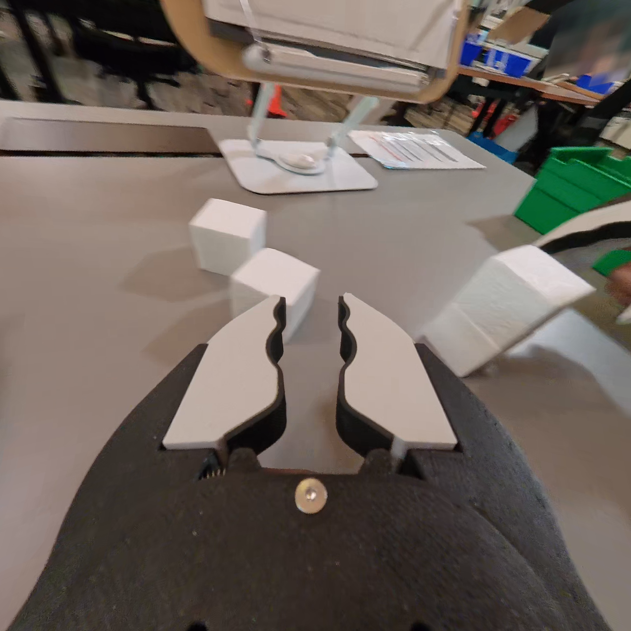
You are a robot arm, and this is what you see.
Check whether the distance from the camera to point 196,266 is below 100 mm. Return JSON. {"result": false}
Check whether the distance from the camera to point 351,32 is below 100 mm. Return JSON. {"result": false}
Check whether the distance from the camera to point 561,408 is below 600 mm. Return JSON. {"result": true}
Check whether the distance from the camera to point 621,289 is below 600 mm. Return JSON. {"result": true}
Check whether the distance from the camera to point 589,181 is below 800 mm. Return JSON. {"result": true}
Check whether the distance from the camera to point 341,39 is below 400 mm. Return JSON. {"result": true}
